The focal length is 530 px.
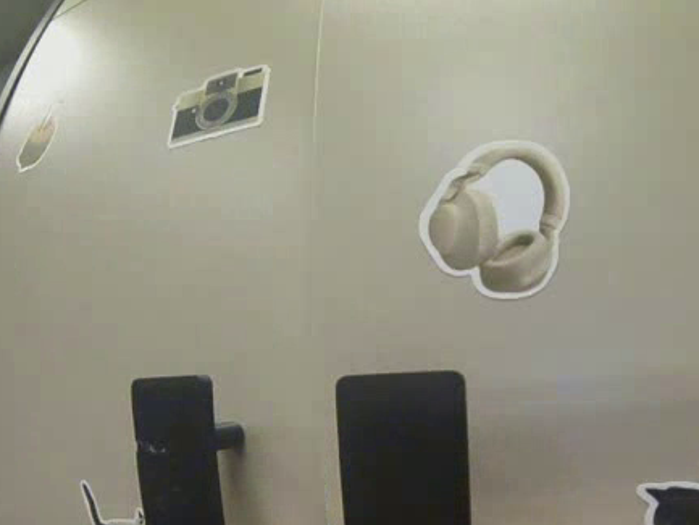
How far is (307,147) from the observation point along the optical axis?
0.191m

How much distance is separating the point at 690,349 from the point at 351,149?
134 mm

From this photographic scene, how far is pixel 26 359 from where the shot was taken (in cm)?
22.4

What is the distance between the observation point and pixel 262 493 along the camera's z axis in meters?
0.159

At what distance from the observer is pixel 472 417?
0.140m

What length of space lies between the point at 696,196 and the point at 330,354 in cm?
13.1

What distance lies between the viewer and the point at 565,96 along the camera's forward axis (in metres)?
0.160

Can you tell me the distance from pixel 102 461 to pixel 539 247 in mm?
197

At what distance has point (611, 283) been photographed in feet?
0.448

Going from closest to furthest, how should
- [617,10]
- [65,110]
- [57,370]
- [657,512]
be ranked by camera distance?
[657,512] < [617,10] < [57,370] < [65,110]

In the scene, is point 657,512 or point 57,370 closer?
point 657,512

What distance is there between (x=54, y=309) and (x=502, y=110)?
21.8 centimetres

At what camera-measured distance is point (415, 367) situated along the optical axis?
0.495ft

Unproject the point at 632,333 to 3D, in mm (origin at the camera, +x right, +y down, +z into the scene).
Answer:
(80, 20, 130)

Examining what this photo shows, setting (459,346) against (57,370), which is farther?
(57,370)

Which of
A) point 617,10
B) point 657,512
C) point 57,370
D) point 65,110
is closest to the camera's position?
point 657,512

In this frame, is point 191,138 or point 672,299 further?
point 191,138

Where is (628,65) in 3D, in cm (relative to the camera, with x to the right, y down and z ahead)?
(9.5, -8.7, 15.5)

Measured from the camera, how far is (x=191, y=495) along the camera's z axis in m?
0.131

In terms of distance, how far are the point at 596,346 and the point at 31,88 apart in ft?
1.281

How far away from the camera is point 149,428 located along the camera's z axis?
0.138 m

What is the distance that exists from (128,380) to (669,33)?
0.264 metres

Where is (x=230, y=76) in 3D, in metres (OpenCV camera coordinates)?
(-0.055, -0.099, 0.220)
